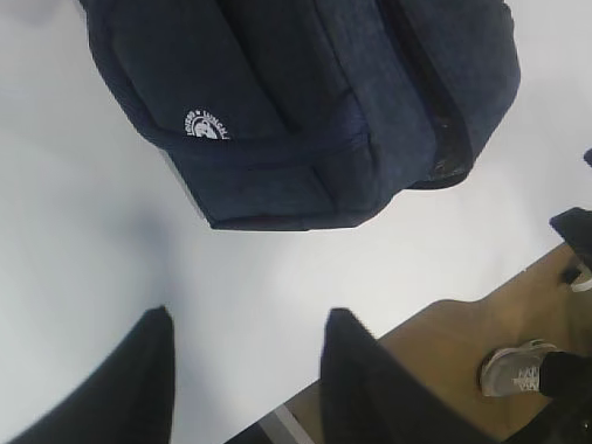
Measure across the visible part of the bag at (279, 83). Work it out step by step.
Physical size: about 22.7 cm
Edge pixels: (107, 83), (517, 83)
Apparent size = 517 - 107 = 410 px
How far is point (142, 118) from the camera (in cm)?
31.7
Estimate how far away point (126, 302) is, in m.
0.389
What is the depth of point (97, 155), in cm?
37.9
